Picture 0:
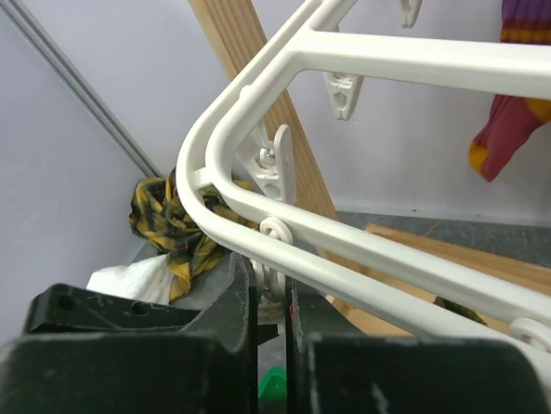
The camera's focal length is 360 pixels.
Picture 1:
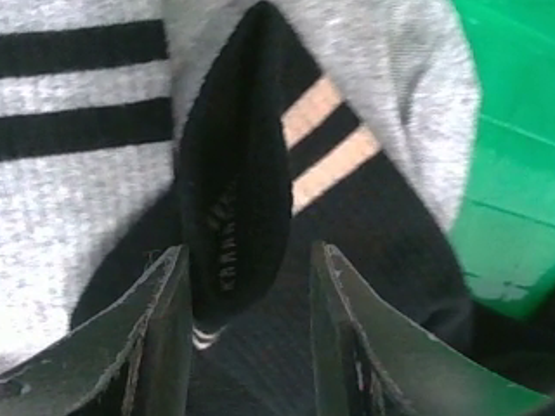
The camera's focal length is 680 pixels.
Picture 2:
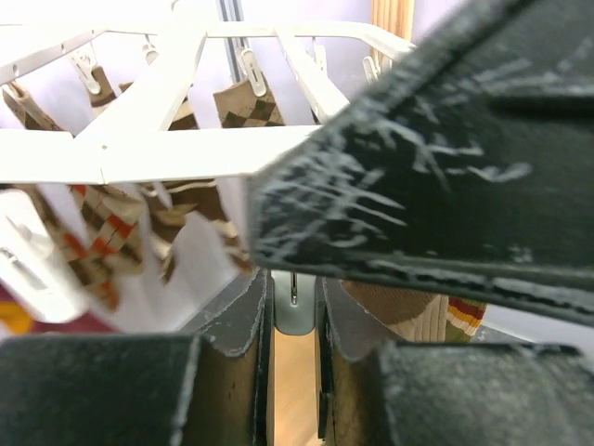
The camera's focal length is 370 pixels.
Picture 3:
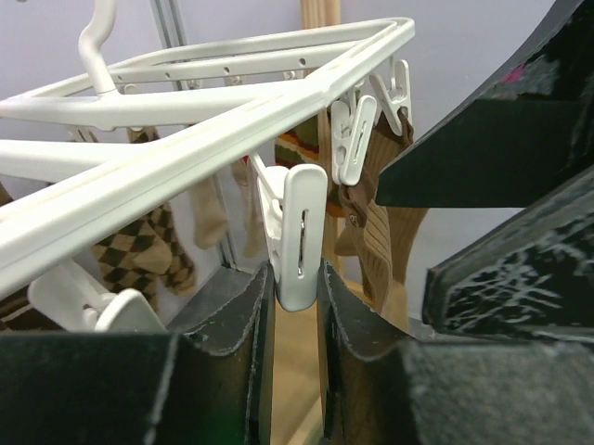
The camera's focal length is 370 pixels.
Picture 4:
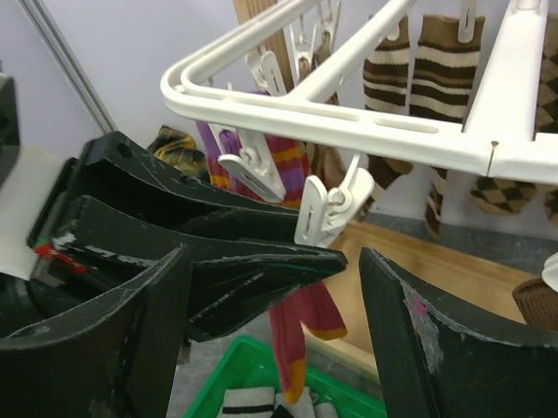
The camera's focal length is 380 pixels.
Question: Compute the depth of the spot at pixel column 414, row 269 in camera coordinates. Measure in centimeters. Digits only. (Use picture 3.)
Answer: 64.5

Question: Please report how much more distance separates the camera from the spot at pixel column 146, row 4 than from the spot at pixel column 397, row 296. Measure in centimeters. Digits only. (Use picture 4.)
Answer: 58.2

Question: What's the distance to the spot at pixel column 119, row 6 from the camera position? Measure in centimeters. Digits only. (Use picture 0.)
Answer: 63.0

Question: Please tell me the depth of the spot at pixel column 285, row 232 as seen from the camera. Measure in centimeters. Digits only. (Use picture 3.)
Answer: 11.9

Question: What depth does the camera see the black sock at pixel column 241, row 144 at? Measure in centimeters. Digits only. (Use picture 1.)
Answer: 16.1

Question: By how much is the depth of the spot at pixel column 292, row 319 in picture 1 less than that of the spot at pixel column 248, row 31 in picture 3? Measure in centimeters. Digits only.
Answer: 36.7

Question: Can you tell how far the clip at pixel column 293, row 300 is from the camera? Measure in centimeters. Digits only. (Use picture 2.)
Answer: 12.4

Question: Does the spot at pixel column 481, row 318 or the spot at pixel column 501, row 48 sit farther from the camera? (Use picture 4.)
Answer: spot at pixel column 501, row 48

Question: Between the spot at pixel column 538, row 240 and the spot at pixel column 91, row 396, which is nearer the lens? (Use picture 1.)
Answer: spot at pixel column 91, row 396

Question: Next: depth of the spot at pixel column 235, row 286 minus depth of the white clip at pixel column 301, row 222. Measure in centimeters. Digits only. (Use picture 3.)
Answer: 65.0

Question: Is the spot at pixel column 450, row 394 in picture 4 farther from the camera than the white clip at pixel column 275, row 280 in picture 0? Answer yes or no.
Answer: No

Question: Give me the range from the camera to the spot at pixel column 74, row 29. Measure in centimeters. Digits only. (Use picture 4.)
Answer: 79.5

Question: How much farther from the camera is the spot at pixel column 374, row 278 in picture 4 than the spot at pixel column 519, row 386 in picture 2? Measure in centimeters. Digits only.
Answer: 9.5

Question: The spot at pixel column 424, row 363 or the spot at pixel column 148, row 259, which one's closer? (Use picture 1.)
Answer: spot at pixel column 424, row 363

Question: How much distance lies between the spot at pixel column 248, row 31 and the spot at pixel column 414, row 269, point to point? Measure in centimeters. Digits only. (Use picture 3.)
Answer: 48.2

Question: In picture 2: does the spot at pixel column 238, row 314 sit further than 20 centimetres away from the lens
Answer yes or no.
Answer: No

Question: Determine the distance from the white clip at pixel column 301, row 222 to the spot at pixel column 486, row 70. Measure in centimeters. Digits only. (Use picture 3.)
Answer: 41.1

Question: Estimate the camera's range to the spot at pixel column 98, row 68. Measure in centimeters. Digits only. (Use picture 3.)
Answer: 24.2

